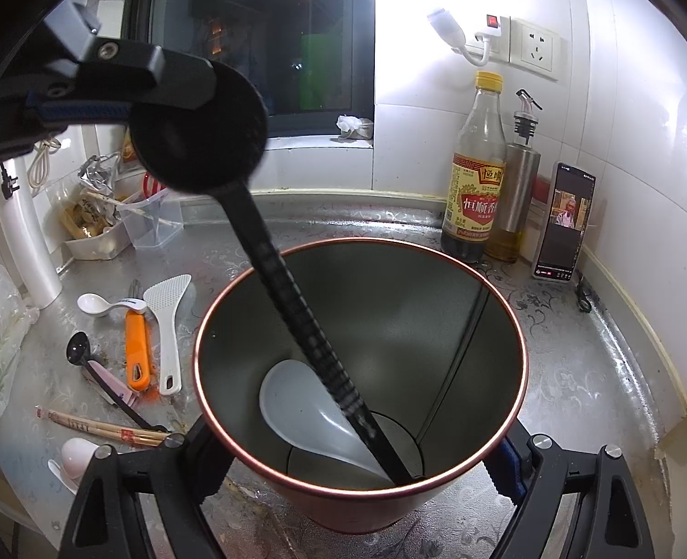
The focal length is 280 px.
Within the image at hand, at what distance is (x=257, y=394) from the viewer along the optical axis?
105 mm

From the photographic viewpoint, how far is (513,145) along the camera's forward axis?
284 millimetres

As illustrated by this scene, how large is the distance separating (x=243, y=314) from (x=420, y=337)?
7.5 cm

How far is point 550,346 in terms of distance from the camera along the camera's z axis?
9.08 inches

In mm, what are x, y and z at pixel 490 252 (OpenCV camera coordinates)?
(206, -41, 360)

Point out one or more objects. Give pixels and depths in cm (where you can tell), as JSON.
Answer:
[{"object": "black ladle", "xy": [198, 131]}, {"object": "red-rimmed metal canister", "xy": [442, 301], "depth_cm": 10.8}, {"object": "white ladle spoon", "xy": [299, 402]}, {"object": "orange-handled peeler", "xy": [136, 348], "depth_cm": 21.9}, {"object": "steel countertop", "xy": [555, 348], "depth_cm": 22.9}, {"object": "small black spoon", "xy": [77, 348]}]

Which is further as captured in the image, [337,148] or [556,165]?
[337,148]

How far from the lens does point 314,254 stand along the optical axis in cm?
11.1

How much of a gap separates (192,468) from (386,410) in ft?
0.353

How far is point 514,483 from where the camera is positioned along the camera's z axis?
0.059m

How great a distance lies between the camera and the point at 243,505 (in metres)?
0.129

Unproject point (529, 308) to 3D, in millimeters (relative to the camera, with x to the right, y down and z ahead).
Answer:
(216, 29, 277)

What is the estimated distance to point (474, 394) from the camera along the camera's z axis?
0.306 feet

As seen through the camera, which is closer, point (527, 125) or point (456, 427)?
point (456, 427)

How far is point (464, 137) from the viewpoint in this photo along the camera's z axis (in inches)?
10.75

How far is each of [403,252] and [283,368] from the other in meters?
0.071

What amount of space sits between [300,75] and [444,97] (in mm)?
280

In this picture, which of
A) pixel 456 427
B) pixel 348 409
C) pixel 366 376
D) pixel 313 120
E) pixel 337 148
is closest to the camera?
pixel 348 409
